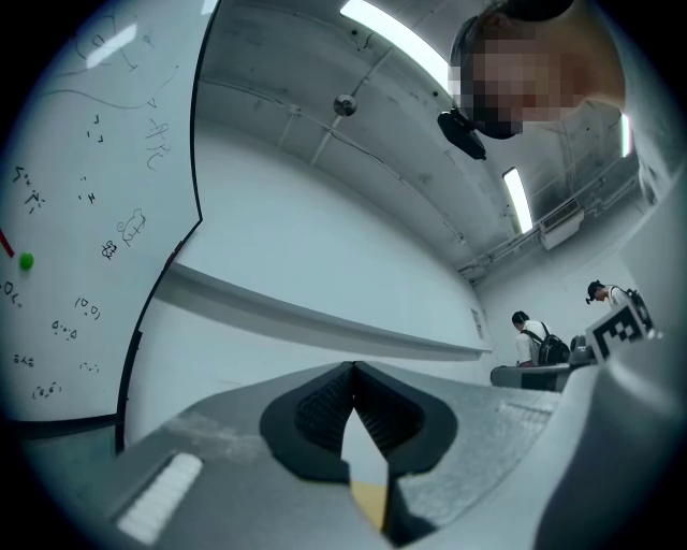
point (364, 228) depth	1.48 m
nearest to cam (point (290, 334)|point (367, 226))	Point (290, 334)
point (477, 165) depth value	1.50 m
viewer distance to point (429, 314)	1.45 m
point (423, 364) distance from viewpoint	1.31 m
depth at point (361, 227)	1.46 m
straight-line distance point (367, 226) to point (290, 334)	1.20 m
